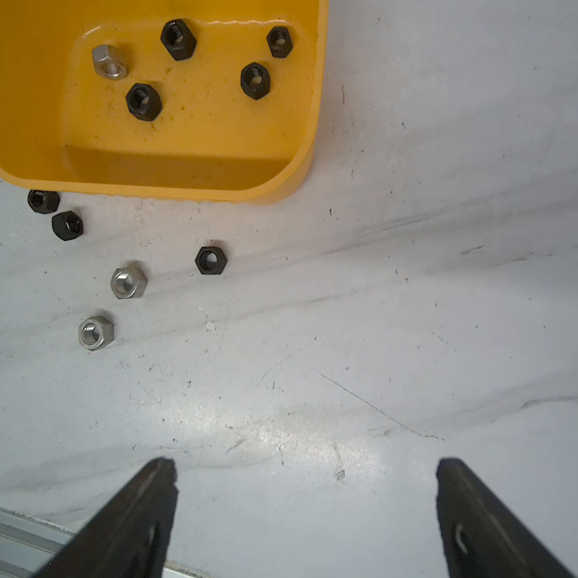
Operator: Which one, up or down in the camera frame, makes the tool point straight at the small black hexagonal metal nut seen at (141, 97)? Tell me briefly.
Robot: Nudge it up.
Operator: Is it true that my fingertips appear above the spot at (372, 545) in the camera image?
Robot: Yes.
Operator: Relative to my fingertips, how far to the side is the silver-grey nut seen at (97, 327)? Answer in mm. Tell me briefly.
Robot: Probably 178 mm left.
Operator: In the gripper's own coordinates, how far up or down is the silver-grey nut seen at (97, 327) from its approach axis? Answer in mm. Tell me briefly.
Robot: You'd move 76 mm down.
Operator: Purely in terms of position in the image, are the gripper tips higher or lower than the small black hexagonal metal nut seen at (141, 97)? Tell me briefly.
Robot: In the image, the gripper tips appear lower than the small black hexagonal metal nut seen at (141, 97).
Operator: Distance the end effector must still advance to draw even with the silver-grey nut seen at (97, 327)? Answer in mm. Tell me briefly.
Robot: Approximately 181 mm.
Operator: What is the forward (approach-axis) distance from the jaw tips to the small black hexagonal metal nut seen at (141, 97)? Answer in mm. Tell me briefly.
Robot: 258 mm in the pointing direction.
